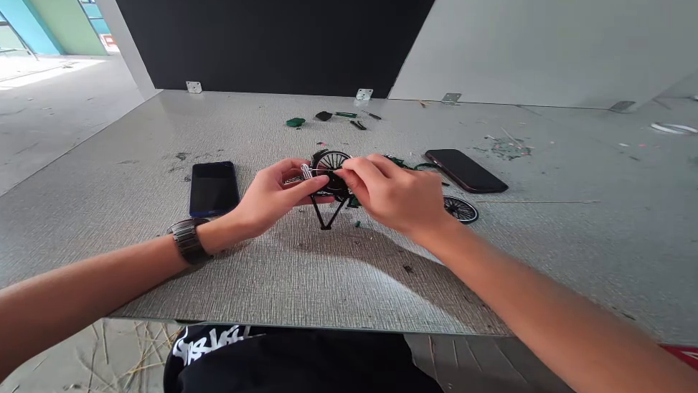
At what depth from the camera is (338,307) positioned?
246 millimetres

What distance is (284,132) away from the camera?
50.5 centimetres

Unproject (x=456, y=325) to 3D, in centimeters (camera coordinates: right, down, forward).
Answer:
(9.9, 17.1, 27.5)

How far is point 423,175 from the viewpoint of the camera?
0.260 m

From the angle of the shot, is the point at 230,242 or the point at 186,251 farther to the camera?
the point at 230,242

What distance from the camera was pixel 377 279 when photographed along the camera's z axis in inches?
11.22

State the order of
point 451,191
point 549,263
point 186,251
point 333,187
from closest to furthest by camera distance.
point 186,251 → point 333,187 → point 549,263 → point 451,191

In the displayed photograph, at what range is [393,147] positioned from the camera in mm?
547

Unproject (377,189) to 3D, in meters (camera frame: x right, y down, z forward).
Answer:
(0.025, -0.010, 0.244)

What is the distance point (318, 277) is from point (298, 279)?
0.079 ft

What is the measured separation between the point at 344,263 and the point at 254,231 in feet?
0.420

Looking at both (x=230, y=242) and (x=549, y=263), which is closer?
(x=230, y=242)

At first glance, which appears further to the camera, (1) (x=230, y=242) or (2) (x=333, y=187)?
(2) (x=333, y=187)

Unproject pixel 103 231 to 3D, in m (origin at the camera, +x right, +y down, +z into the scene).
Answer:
(-0.320, 0.066, 0.215)

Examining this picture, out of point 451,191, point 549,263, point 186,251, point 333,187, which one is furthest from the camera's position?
point 451,191

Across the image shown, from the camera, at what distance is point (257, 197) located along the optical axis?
8.74 inches

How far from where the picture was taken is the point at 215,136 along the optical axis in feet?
1.429

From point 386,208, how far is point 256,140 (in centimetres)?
35.8

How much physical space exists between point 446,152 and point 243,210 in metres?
0.466

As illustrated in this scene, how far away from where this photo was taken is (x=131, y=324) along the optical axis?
0.638m

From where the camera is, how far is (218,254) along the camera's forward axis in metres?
0.245

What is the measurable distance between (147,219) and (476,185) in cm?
55.3

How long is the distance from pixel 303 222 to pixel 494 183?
0.374 meters
